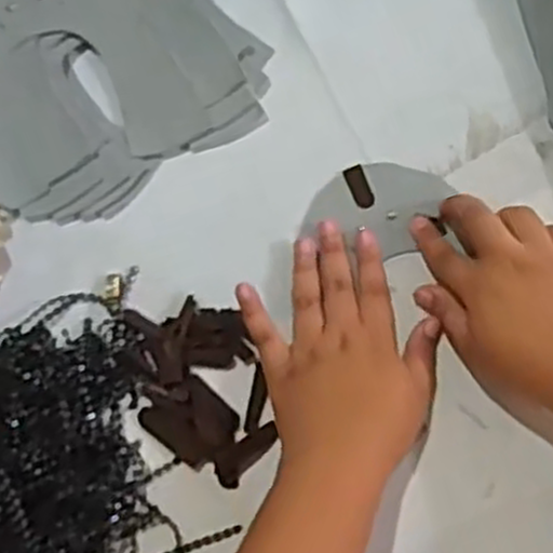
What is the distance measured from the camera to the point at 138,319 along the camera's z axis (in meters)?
0.503

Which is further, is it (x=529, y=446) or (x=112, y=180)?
(x=112, y=180)

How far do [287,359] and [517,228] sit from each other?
14.6 centimetres

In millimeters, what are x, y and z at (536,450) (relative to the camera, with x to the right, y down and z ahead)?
(146, 98, 465)

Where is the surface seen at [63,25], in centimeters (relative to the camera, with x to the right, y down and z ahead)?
(-13.4, -16.1, 54.9)

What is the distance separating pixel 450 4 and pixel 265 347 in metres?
0.265

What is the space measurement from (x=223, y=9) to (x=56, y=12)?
105 mm

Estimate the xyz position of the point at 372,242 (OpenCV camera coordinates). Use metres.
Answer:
(0.057, -0.020, 0.496)

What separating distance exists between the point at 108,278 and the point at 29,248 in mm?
53

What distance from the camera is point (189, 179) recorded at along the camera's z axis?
20.78 inches

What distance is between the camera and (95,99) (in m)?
0.541

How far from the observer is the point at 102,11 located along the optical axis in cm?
54.7

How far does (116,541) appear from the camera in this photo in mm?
466

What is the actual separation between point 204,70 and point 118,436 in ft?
0.750

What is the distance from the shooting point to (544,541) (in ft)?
1.478

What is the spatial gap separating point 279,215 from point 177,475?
162 millimetres

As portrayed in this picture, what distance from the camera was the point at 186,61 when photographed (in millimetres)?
537

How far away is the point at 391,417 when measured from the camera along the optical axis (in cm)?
43.8

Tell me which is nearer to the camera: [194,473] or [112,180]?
[194,473]

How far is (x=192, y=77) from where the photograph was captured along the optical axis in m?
0.536
